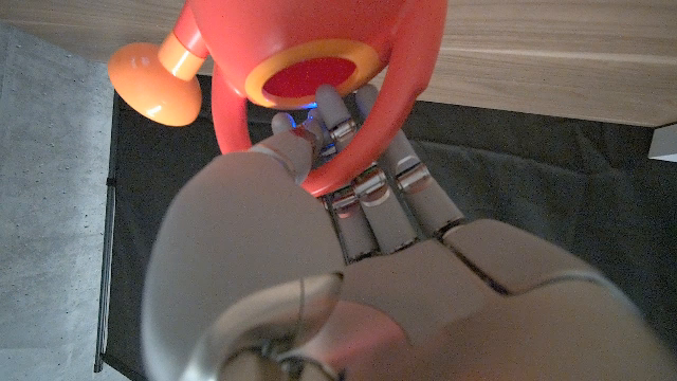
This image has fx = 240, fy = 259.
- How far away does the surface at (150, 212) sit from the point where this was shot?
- 709 millimeters.
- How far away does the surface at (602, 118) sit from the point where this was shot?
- 387 millimeters.
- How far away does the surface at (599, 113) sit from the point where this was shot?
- 376 millimeters.
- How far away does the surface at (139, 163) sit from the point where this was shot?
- 719 millimeters.
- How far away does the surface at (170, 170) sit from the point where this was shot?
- 679 millimeters.
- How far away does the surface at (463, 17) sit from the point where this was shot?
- 245 millimeters.
